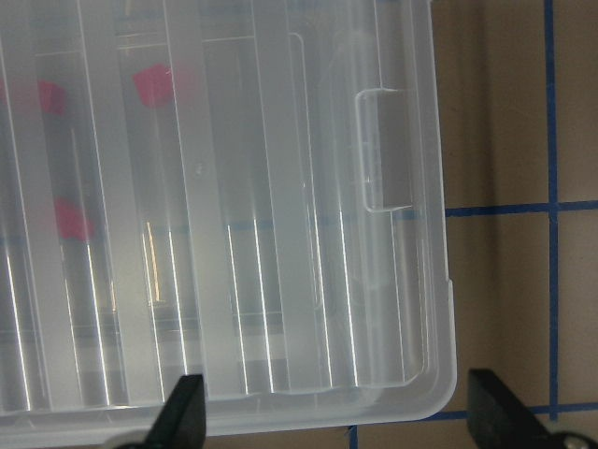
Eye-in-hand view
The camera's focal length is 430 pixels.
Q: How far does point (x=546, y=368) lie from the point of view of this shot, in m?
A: It's 0.510 meters away.
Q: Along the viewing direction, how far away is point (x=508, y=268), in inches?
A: 19.7 inches, roughly.
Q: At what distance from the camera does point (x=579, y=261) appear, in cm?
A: 50.0 centimeters or so.
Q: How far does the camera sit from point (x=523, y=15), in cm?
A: The depth is 47.8 centimeters.
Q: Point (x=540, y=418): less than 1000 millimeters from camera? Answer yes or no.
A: yes
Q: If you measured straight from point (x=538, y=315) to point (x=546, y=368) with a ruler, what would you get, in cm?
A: Roughly 6.4 centimeters.
